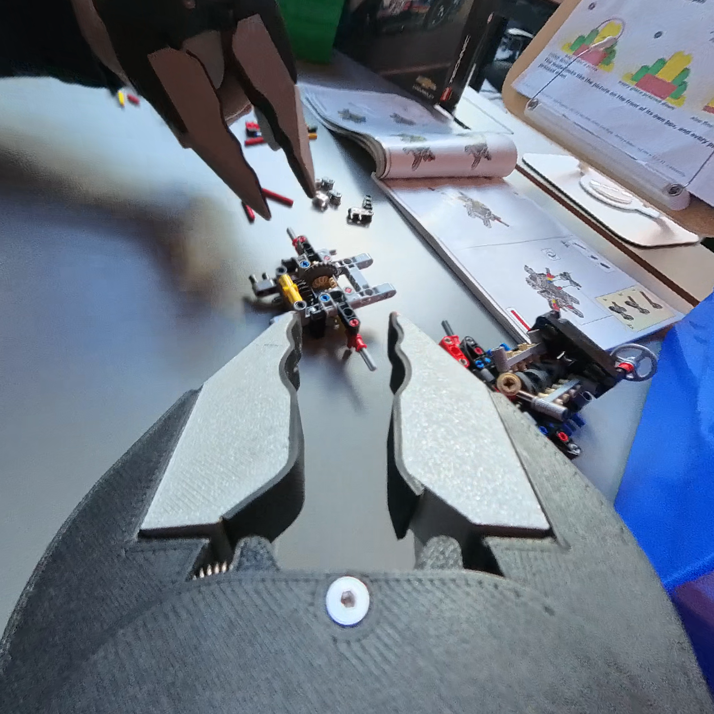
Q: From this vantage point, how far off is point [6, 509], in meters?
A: ~0.139 m
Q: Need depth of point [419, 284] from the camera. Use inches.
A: ~11.6 in
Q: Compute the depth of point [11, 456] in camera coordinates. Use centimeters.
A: ~15.0 cm
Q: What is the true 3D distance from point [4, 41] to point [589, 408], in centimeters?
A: ~45.1 cm
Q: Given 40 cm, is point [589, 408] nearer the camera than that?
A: Yes
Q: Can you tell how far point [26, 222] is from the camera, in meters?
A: ~0.231 m
